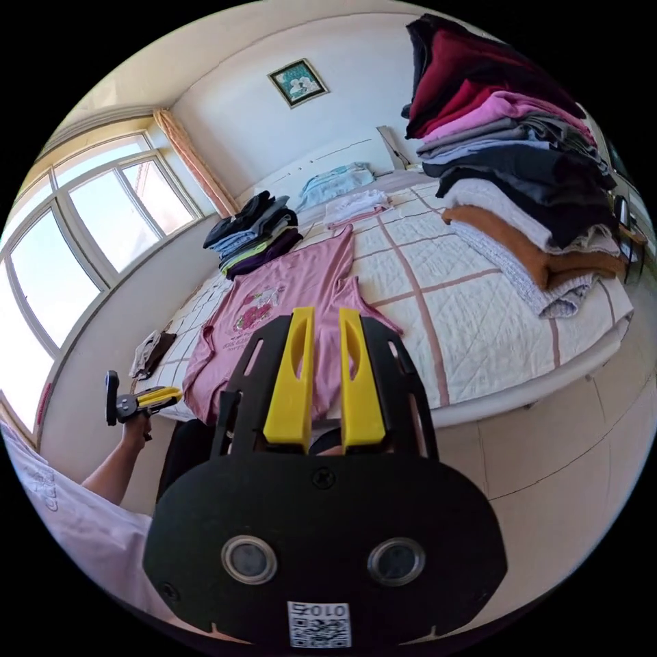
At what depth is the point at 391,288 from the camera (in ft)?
1.03

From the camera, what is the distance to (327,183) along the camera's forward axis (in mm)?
1370

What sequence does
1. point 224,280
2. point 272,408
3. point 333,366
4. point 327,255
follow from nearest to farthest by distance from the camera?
1. point 272,408
2. point 333,366
3. point 327,255
4. point 224,280

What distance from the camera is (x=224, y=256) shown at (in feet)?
2.58

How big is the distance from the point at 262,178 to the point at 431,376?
2.40m

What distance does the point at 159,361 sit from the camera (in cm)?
66.0

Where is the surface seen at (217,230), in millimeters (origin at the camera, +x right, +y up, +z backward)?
(-468, 441, -653)

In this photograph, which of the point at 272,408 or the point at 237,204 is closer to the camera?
the point at 272,408

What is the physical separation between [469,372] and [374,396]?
201 mm

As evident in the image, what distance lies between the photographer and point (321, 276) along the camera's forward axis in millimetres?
447

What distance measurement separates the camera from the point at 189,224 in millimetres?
1484

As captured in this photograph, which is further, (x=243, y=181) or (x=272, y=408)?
(x=243, y=181)

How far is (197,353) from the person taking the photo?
19.22 inches

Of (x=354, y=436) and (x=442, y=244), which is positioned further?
(x=442, y=244)

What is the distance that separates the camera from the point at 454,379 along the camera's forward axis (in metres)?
0.21

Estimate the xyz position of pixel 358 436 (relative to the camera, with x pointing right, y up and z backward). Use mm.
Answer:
(10, -35, -60)

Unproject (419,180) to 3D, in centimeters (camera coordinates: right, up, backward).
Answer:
(51.2, 88.7, -80.4)

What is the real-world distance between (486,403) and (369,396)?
0.22 m

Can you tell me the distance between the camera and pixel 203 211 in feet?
5.35

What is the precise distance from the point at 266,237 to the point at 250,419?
2.527ft

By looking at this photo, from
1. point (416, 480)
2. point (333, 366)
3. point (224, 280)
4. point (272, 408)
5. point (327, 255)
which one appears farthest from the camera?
point (224, 280)

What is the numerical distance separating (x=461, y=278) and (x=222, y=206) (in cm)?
228.8

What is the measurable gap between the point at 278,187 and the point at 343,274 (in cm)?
202.5
